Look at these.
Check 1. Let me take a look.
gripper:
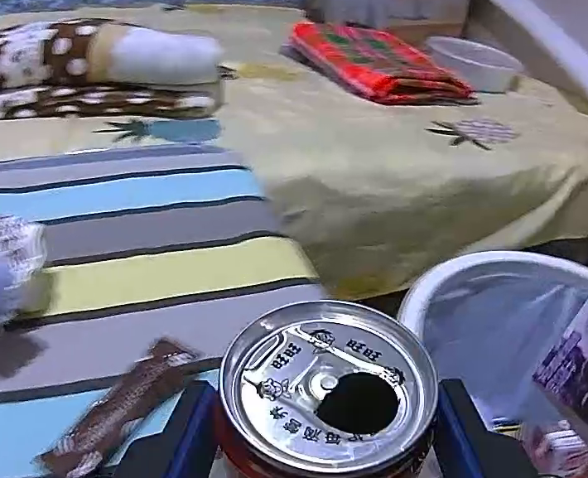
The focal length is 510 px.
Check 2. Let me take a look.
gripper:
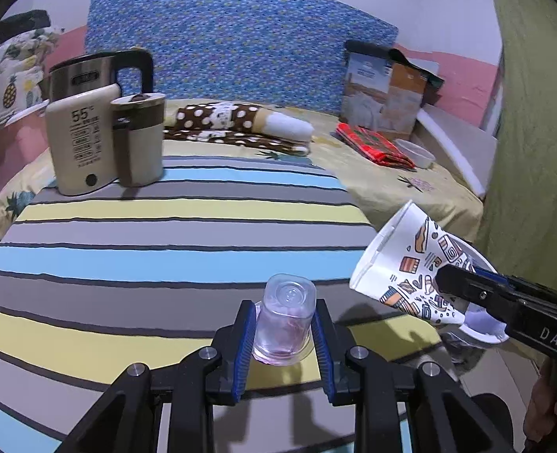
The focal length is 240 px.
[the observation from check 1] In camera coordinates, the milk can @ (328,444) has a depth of 3.8 inches.
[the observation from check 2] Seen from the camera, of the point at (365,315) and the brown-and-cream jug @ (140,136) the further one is the brown-and-cream jug @ (140,136).
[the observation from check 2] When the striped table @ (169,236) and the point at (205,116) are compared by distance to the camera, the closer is the striped table @ (169,236).
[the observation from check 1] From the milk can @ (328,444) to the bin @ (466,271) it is 11.0 inches.
